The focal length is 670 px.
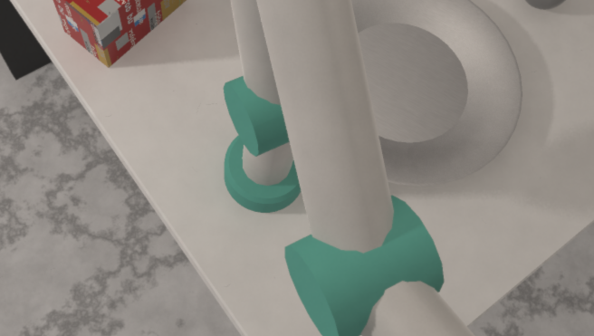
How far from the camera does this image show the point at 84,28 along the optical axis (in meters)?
0.633

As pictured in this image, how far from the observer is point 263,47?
44.0 centimetres

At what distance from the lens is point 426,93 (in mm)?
704

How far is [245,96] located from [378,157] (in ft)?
0.539

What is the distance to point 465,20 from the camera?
73.2cm

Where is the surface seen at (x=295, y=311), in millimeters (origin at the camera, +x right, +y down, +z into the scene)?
(-1, 130, 609)

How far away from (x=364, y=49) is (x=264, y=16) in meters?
0.408

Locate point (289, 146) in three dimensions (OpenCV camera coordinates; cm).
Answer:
(-0.6, -1.7, 53.7)

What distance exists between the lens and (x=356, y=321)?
0.337 meters

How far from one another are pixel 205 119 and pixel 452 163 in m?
0.250

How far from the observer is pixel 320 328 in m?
0.367

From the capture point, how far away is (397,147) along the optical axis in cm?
67.4

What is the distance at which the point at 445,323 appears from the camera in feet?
1.095

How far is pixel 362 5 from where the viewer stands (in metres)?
0.727

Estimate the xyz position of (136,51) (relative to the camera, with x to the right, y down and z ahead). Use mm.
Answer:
(-165, -120, 687)
